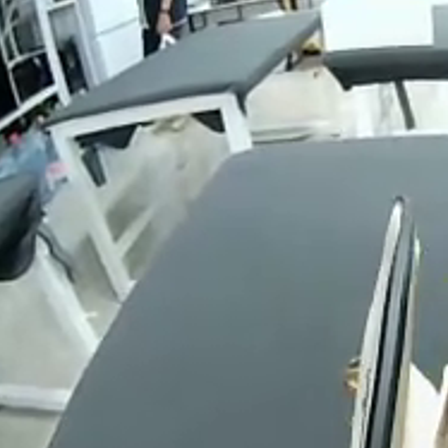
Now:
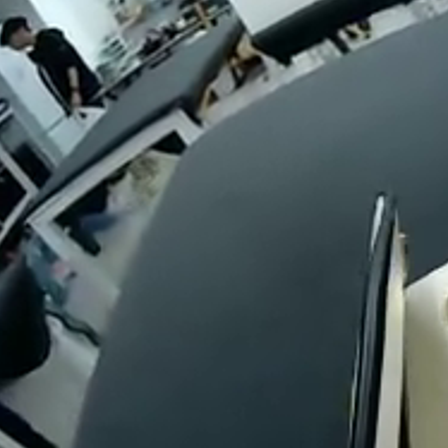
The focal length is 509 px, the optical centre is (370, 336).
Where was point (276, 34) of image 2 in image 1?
[348, 62]
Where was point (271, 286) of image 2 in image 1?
[278, 364]
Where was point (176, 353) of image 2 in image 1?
[176, 383]
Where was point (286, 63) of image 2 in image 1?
[345, 89]
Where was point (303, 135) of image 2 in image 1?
[344, 211]
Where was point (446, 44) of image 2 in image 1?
out of view
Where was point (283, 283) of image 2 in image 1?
[289, 368]
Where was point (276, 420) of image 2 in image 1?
out of view
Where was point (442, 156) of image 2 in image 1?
out of view
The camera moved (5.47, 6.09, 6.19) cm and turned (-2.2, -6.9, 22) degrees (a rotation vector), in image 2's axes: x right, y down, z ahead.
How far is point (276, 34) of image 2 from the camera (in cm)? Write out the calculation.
Match in image 1: (348, 62)
Lens distortion: too large to triangulate
Estimated depth ≈ 129.1 cm
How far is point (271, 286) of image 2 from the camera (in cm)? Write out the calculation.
Match in image 1: (278, 364)
Lens distortion: small
Without the rotation = (278, 364) rotated by (2.2, 6.9, -22) degrees = (352, 365)
Parallax in x = 352 - 271 = 81 px
Pixels from centre = 352 - 370 = -18 px
Depth = (focal length × move right - pixels from centre × move ahead) / parallax = (509 × 5.47 - (-18) × 6.19) / 81 = (2784.23 - (-111.42)) / 81 = 2895.65 / 81 = 35.7 cm
